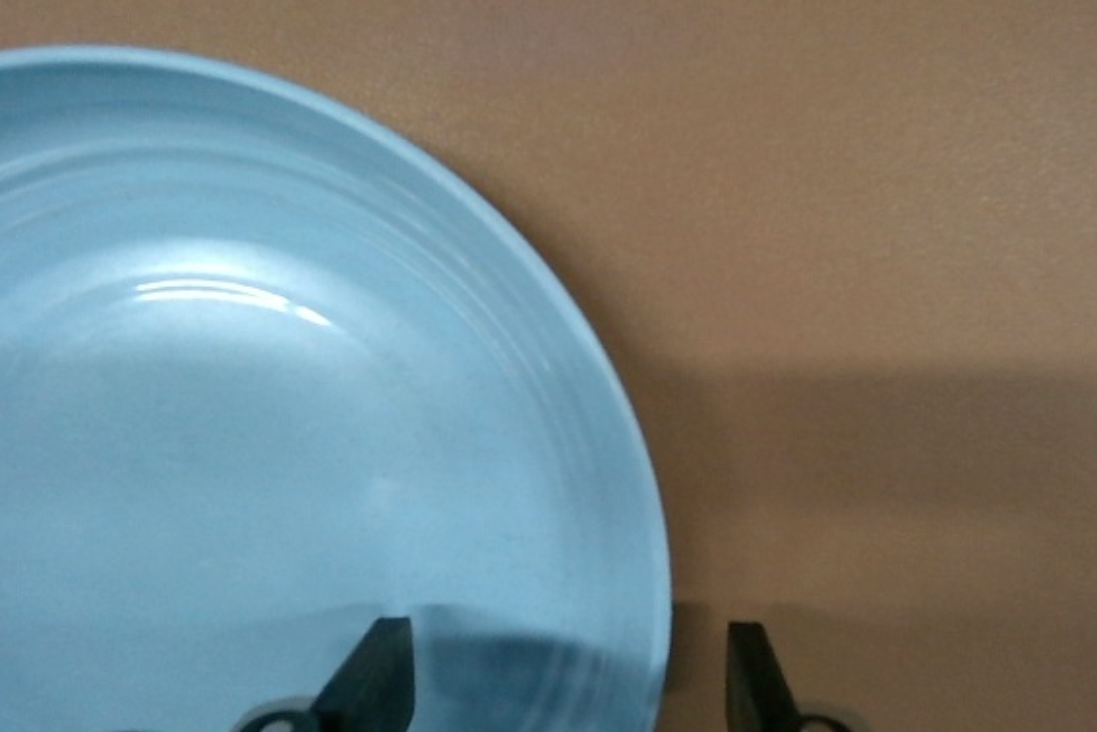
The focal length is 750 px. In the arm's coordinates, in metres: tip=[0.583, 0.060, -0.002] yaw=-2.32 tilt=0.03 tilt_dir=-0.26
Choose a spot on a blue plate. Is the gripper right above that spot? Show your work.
Blue plate: at (306, 403)
Spot straight below the gripper: (574, 655)
Gap right in the image: about -0.052 m
Gap up in the image: about 0.058 m
Image right, in the arm's axes = (cos(yaw), sin(yaw)) = (cos(-2.32), sin(-2.32)) = (-0.681, -0.732)
Image up, in the arm's axes = (-sin(yaw), cos(yaw)) = (0.732, -0.681)
Move = gap right * image right + gap up * image up = -0.052 * (-0.681, -0.732) + 0.058 * (0.732, -0.681) = (0.078, -0.001) m
Goal = tip + move = (0.583, 0.060) + (0.078, -0.001) = (0.661, 0.059) m
Distance to move = sqrt(0.078^2 + (-0.001)^2) = 0.078 m
Lined up (within 0.02 m)? 0.078 >= 0.02, so no
